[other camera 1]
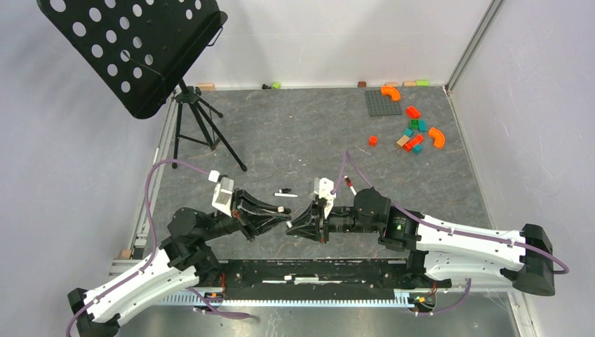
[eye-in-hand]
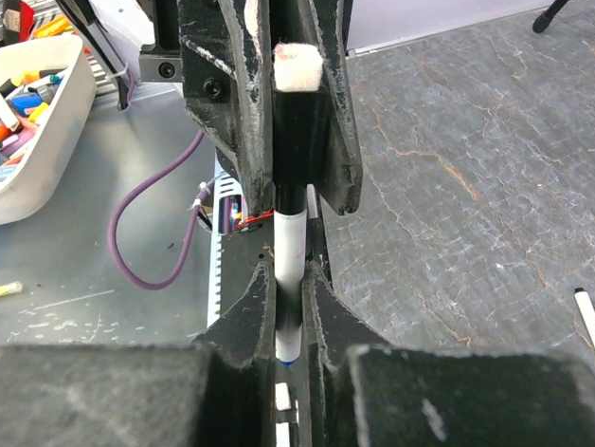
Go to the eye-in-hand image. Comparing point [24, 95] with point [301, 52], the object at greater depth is point [24, 95].
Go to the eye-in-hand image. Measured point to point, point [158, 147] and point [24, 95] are 30 cm apart.
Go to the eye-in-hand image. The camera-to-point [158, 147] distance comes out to 59 cm.
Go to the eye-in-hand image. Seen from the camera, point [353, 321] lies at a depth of 9 cm.
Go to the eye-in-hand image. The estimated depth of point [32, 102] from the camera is 68 cm.
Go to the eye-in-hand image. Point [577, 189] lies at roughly 41 cm from the camera.
